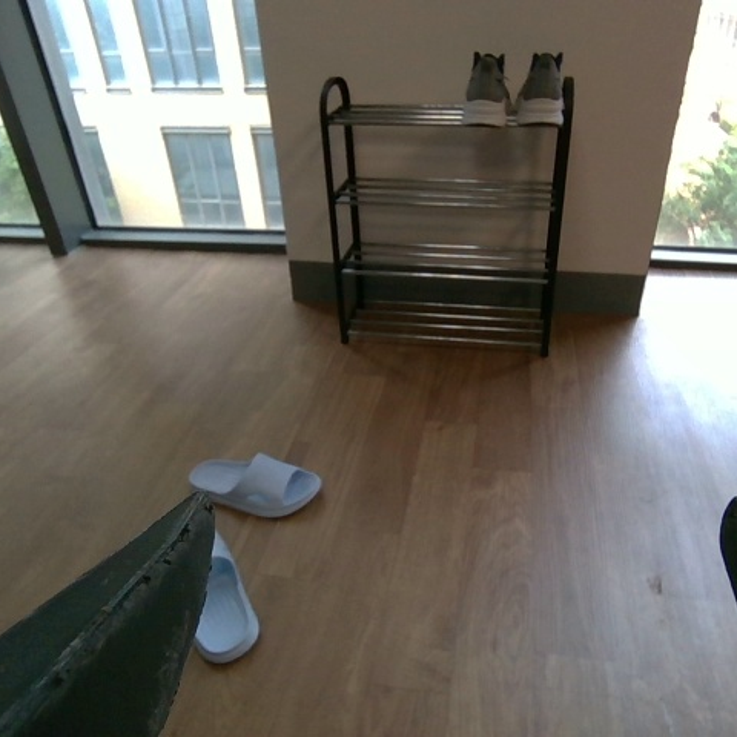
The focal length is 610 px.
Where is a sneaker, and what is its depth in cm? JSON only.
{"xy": [487, 95], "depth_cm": 113.9}
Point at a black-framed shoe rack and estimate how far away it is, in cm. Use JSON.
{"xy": [498, 323], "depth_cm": 145.5}
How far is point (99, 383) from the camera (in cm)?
122.8
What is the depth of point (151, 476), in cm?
99.6
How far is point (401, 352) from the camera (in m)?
1.349
